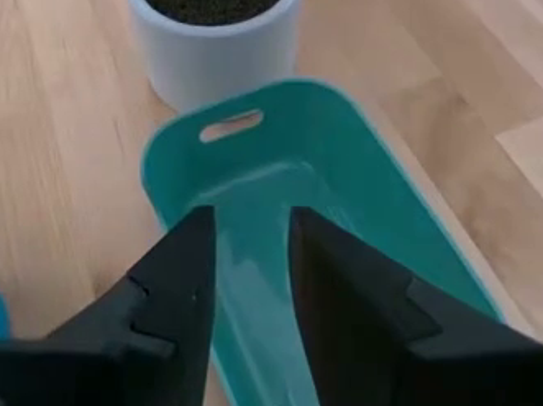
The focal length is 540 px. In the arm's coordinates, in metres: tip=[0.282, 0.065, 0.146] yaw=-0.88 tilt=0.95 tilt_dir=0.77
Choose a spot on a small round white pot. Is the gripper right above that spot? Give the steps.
Small round white pot: pixel (209, 61)
Going straight down, the gripper lands at: (262, 365)
Gap right in the picture ~ -0.019 m
Gap up in the picture ~ 0.134 m
Picture right, in the arm's axes = (cos(yaw), sin(yaw)) = (cos(-0.88), sin(-0.88)) = (0.637, -0.771)
Picture up, in the arm's axes = (-sin(yaw), cos(yaw)) = (0.771, 0.637)
Move = gap right * picture right + gap up * picture up = -0.019 * (0.637, -0.771) + 0.134 * (0.771, 0.637) = (0.091, 0.100) m
Target = tip + move = (0.282, 0.065) + (0.091, 0.100) = (0.373, 0.165) m
Length of the move = sqrt(0.091**2 + 0.100**2) = 0.135 m
Lined up (within 0.02 m)? 0.135 >= 0.02, so no
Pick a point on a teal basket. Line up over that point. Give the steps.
Teal basket: pixel (281, 149)
Going straight down, the gripper lands at: (262, 365)
Gap right in the picture ~ 0.016 m
Gap up in the picture ~ 0.104 m
Picture right, in the arm's axes = (cos(yaw), sin(yaw)) = (cos(-0.88), sin(-0.88)) = (0.637, -0.771)
Picture up, in the arm's axes = (-sin(yaw), cos(yaw)) = (0.771, 0.637)
Move = gap right * picture right + gap up * picture up = 0.016 * (0.637, -0.771) + 0.104 * (0.771, 0.637) = (0.090, 0.054) m
Target = tip + move = (0.282, 0.065) + (0.090, 0.054) = (0.372, 0.119) m
Length of the move = sqrt(0.090**2 + 0.054**2) = 0.105 m
Lined up to begin with (within 0.02 m)? 0.105 >= 0.02, so no
